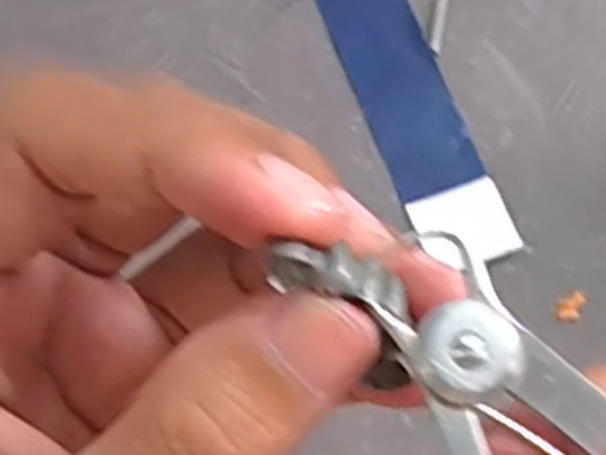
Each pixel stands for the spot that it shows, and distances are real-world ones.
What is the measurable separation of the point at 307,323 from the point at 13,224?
4.5cm

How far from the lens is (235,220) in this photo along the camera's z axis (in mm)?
122

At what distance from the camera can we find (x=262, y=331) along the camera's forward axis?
0.127 meters

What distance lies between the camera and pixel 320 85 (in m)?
0.240

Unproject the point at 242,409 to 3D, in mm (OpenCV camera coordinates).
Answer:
(-8, 24, 126)

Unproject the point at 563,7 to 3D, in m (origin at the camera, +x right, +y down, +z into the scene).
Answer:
(0.064, -0.054, 0.244)

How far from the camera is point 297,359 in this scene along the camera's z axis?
0.128 meters

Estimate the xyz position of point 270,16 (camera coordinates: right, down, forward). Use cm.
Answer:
(-0.7, -5.1, 24.8)

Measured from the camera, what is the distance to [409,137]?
232 mm

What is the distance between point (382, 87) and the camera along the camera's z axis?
0.780 feet

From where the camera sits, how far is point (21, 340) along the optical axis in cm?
15.6

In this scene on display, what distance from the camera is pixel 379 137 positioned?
234mm

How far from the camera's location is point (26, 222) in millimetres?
142
